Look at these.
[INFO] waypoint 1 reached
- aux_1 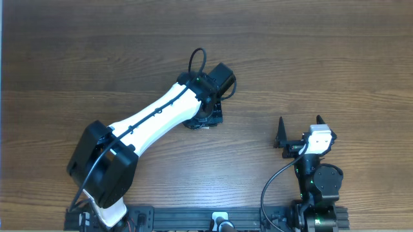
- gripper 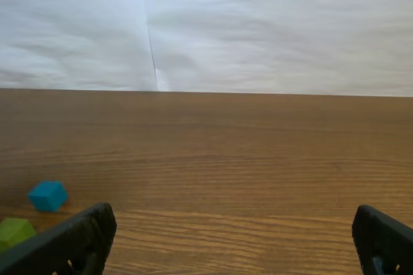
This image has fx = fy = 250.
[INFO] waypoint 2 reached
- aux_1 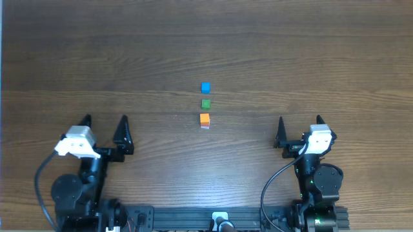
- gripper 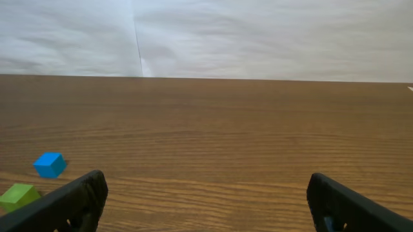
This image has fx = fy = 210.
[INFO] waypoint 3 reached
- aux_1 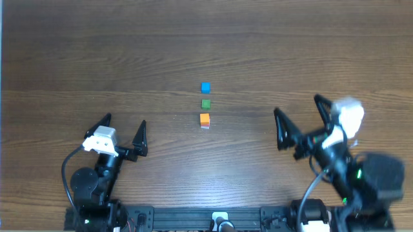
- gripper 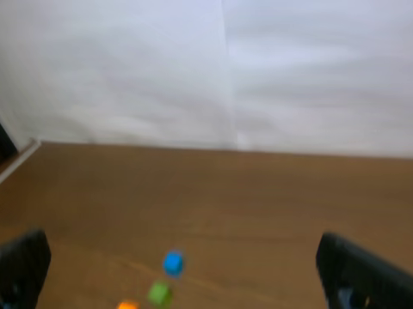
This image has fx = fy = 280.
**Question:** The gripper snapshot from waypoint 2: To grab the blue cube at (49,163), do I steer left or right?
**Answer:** left

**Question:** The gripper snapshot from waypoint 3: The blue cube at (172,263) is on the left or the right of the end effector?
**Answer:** left

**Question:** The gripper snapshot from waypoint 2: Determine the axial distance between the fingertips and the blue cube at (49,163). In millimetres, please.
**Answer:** ~162 millimetres

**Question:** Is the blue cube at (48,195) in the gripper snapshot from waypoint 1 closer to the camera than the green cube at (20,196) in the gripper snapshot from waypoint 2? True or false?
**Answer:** false

